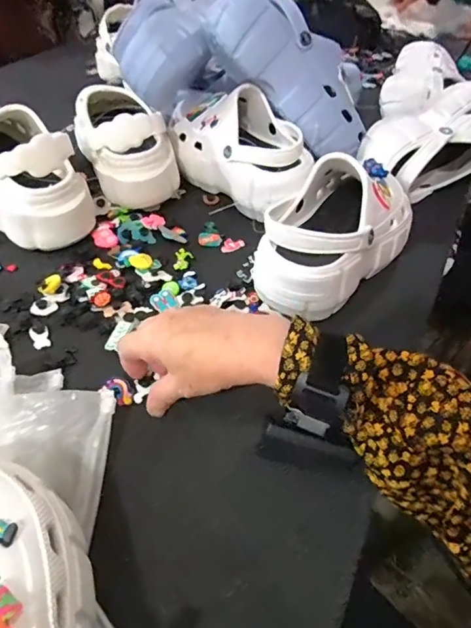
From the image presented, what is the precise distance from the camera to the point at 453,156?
60.8 centimetres

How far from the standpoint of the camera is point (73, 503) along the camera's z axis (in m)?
0.320

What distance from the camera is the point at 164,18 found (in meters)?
0.543

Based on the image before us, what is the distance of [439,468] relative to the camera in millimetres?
296

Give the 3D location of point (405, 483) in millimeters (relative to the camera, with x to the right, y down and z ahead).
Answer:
(115, 115, 310)

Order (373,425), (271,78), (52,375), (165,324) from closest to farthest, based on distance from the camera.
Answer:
(373,425), (165,324), (52,375), (271,78)

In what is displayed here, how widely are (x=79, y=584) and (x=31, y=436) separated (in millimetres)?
128

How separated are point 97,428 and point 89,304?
15.9 cm

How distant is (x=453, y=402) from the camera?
286 millimetres

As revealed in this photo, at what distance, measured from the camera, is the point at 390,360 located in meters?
0.307

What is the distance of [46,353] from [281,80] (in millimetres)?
410

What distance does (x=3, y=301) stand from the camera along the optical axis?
1.536ft

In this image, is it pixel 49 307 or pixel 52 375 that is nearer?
pixel 52 375

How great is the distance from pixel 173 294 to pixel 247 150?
20.2 cm

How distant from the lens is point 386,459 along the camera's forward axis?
306mm

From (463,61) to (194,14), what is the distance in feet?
2.792

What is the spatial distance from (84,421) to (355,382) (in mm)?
208

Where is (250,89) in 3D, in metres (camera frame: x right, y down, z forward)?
(0.019, -0.296, 0.606)

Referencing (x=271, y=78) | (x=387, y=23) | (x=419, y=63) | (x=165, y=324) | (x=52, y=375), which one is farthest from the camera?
(x=387, y=23)

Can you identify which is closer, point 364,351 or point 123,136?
point 364,351

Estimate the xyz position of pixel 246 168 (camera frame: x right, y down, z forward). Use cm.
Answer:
(1.4, -17.4, 54.7)

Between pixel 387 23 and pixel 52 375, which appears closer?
pixel 52 375

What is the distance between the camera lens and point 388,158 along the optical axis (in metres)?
0.579
